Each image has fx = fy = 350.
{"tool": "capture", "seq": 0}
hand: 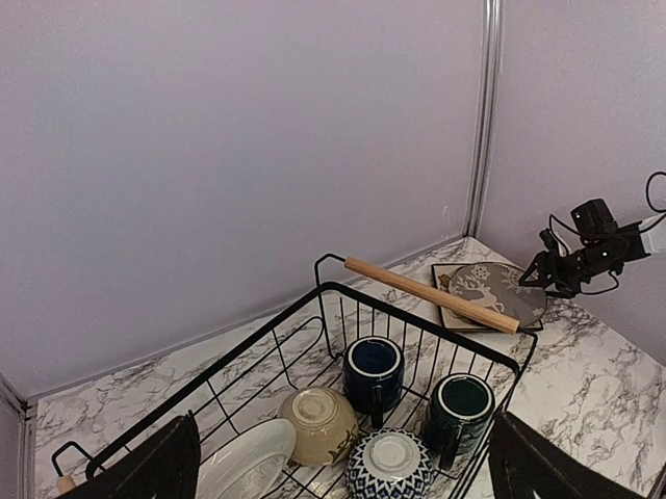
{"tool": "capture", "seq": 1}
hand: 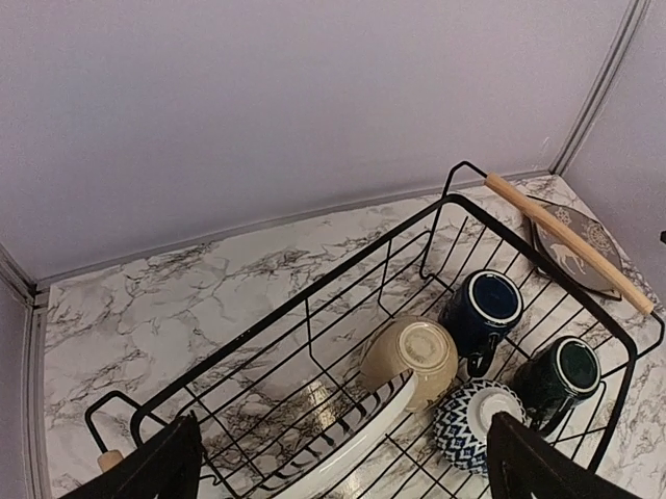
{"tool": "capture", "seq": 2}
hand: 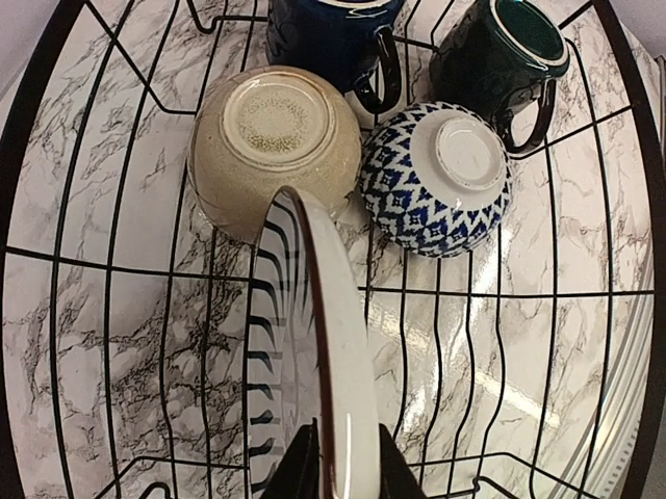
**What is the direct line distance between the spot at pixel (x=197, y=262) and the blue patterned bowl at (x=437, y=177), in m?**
0.17m

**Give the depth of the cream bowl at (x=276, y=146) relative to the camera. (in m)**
0.17m

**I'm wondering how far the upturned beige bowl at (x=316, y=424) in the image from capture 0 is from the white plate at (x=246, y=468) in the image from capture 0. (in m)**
0.13m

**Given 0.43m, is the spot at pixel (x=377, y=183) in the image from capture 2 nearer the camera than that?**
yes

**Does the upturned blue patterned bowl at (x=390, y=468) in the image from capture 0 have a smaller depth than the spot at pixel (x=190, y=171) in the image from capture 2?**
no

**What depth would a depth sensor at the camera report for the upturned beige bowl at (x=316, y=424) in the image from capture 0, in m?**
0.39m

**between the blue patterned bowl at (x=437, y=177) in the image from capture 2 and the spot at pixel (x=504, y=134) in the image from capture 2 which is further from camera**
the spot at pixel (x=504, y=134) in the image from capture 2

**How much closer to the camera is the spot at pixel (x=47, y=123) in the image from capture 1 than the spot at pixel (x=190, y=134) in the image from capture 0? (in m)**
0.18m

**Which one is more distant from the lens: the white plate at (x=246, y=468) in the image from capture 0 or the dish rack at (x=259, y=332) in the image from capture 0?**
the dish rack

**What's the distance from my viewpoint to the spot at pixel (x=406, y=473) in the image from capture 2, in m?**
0.07m

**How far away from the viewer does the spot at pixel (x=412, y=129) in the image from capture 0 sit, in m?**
0.69m

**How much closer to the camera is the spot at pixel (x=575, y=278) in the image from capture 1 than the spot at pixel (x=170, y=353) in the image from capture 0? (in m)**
0.09m

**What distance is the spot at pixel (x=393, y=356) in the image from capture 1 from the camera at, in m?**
0.35m

